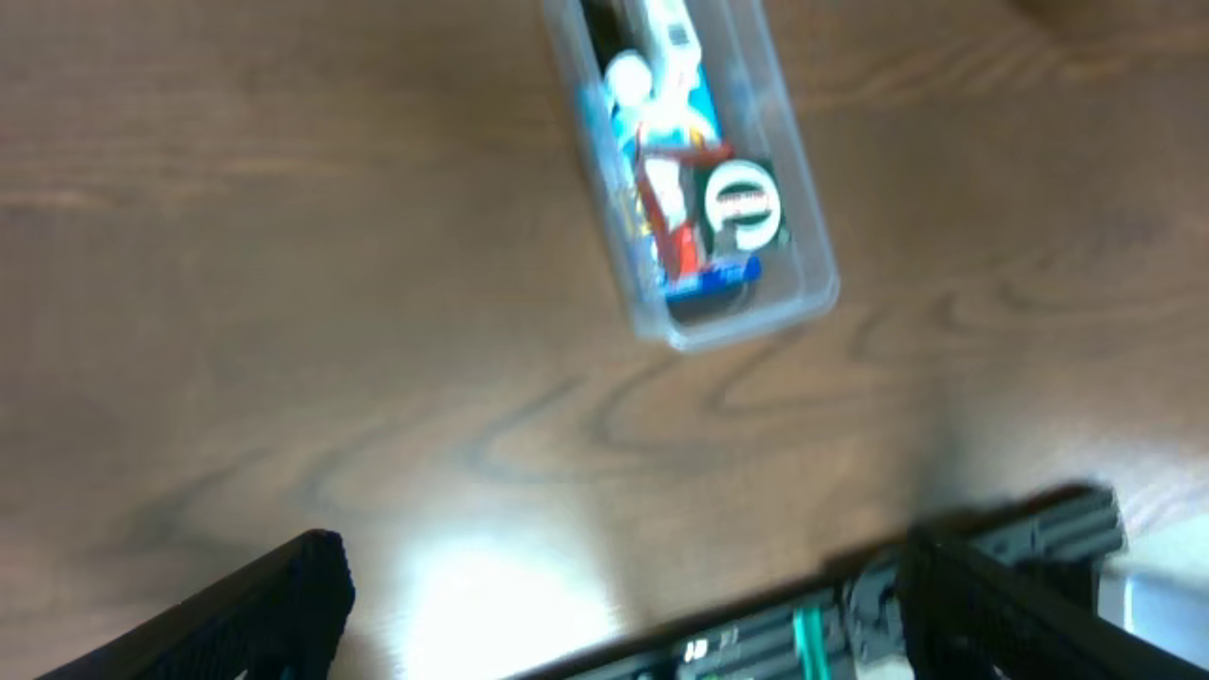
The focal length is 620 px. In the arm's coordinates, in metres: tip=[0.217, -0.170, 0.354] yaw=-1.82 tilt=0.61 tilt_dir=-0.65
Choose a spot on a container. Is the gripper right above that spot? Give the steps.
Container: at (728, 303)
Going straight down, the gripper lands at: (477, 433)
Offset right in the image ≈ 0.186 m
Offset up in the image ≈ 0.101 m
Image right, in the arm's axes = (cos(yaw), sin(yaw)) = (cos(-1.82), sin(-1.82)) = (-0.247, -0.969)
Image up, in the arm's axes = (-sin(yaw), cos(yaw)) = (0.969, -0.247)
Move = offset right · image right + offset up · image up = 0.186 · (-0.247, -0.969) + 0.101 · (0.969, -0.247) = (0.052, -0.205) m
Target = tip + move = (0.217, -0.170) + (0.052, -0.205) = (0.269, -0.375) m
Distance to move = √(0.052² + (-0.205)²) = 0.211 m
Lined up (within 0.02 m)? 0.211 ≥ 0.02, so no
